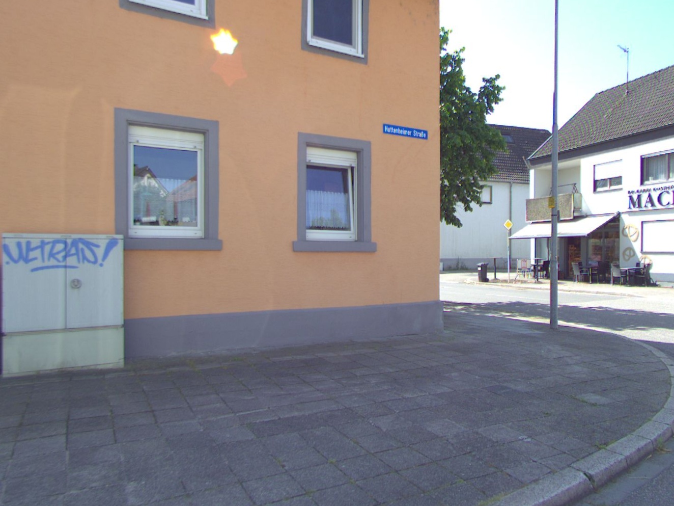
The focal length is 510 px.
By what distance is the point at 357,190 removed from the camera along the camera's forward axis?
796cm

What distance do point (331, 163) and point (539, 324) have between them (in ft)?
16.3

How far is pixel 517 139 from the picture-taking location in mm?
44635

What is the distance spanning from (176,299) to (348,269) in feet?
8.35

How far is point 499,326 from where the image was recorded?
910 centimetres

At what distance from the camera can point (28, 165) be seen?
5.75 metres

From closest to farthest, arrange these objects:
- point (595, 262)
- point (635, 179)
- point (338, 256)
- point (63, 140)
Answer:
point (63, 140), point (338, 256), point (635, 179), point (595, 262)

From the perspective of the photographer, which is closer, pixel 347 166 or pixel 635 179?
pixel 347 166

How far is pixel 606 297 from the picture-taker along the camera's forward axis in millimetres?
16853

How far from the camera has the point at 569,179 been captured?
27803 millimetres

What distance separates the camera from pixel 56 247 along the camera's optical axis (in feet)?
18.0

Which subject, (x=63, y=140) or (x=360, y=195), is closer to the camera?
(x=63, y=140)

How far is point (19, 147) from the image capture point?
5.69m

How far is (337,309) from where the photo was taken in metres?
7.57

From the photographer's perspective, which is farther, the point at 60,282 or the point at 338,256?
the point at 338,256

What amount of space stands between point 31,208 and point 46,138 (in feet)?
2.54

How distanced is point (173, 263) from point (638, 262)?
21.7 m

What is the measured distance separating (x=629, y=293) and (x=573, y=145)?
9903mm

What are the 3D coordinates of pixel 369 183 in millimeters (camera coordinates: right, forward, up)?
(510, 7865, 1048)

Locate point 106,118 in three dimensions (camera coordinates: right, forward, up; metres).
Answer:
(-2.75, 6.13, 1.55)

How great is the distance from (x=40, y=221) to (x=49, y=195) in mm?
300

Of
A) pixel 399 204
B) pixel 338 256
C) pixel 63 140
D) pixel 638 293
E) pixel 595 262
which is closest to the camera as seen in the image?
pixel 63 140

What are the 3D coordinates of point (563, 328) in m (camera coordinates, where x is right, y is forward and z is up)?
(4.13, 9.06, -1.33)
